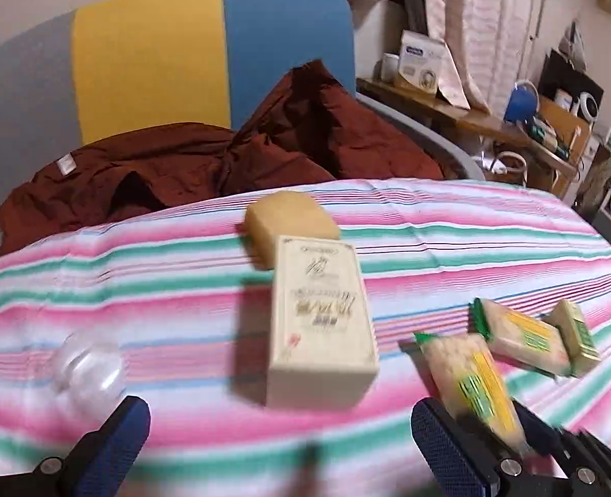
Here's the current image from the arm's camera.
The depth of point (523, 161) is 33.7 in.
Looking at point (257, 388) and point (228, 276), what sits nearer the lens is point (257, 388).
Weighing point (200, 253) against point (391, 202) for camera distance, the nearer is point (200, 253).
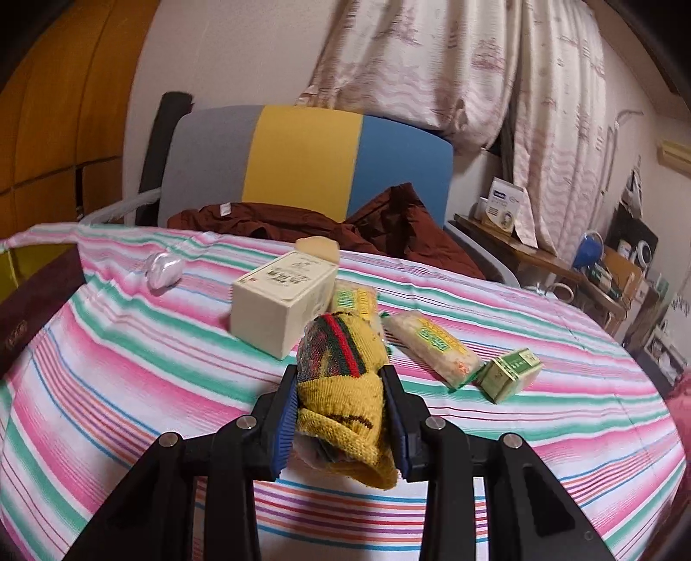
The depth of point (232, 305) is 7.5 in.
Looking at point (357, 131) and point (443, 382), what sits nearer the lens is point (443, 382).
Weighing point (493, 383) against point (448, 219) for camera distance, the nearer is point (493, 383).
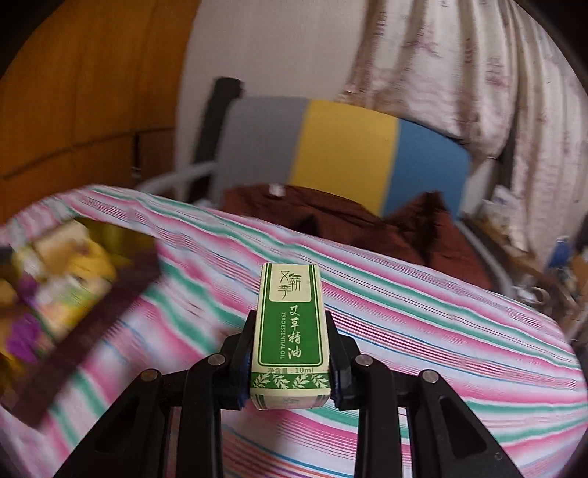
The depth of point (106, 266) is 8.2 in.
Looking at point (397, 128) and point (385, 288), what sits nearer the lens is point (385, 288).
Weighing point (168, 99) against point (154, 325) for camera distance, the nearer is point (154, 325).
